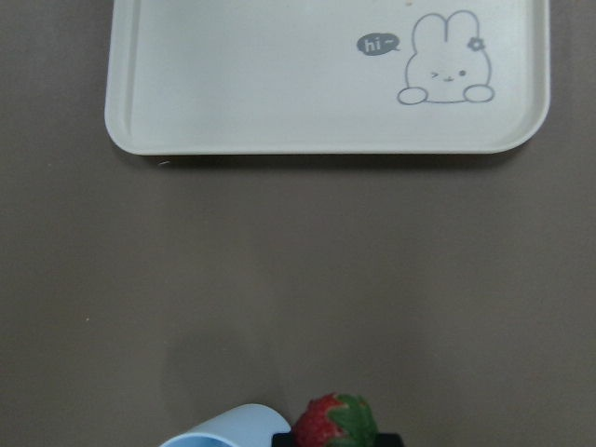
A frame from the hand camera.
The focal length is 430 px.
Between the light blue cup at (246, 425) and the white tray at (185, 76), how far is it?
roughly 24.8 cm
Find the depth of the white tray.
roughly 32.9 cm
